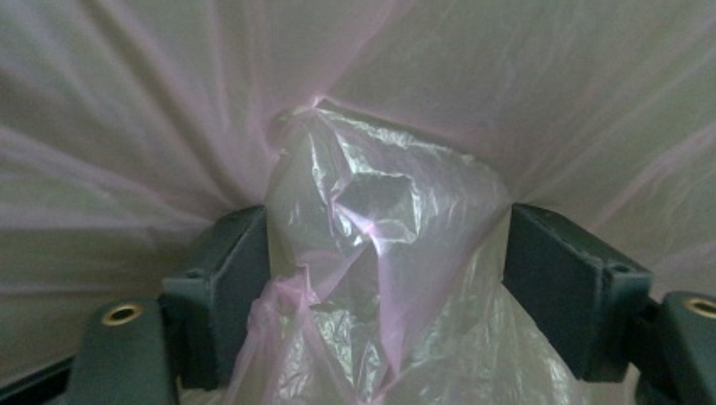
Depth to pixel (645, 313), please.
approximately 67mm

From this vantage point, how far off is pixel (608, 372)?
approximately 72mm

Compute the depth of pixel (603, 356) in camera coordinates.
approximately 71mm

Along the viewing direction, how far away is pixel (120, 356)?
approximately 54mm

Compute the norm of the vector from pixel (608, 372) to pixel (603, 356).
approximately 4mm

